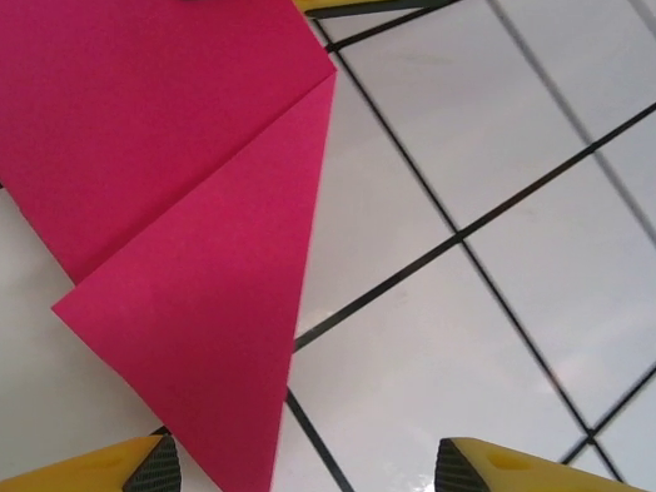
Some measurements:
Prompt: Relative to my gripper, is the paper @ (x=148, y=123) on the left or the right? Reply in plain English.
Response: The answer is left.

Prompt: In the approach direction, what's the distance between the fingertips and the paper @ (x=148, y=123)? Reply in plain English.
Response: 6.0 centimetres.

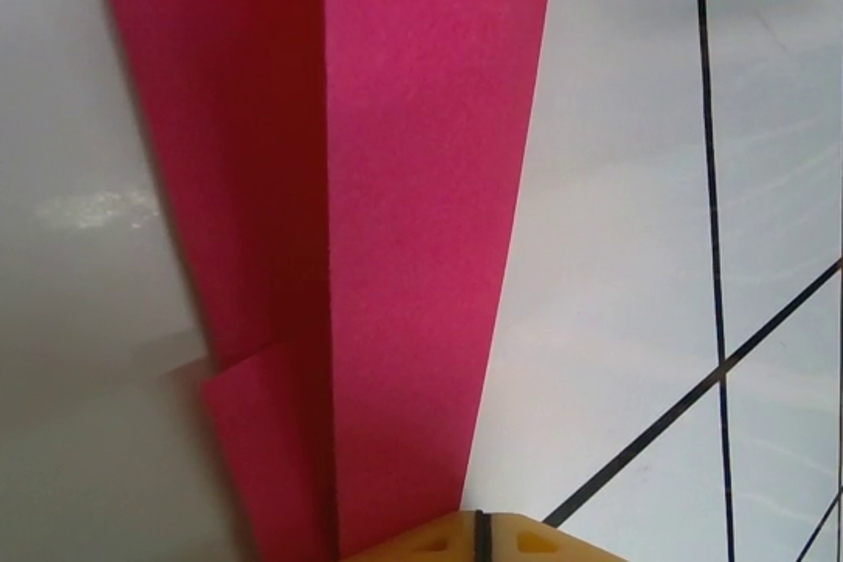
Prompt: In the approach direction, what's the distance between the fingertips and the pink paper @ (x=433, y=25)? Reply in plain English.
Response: 1.0 centimetres.

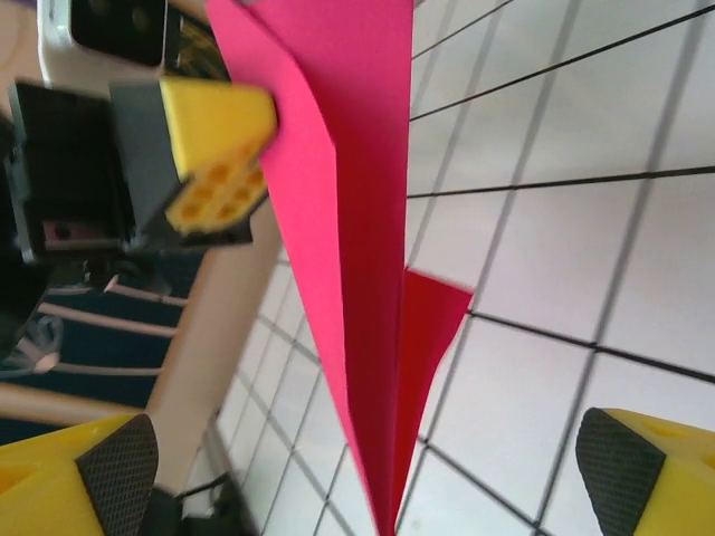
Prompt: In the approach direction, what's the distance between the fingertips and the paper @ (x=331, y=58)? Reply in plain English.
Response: 8.9 centimetres.

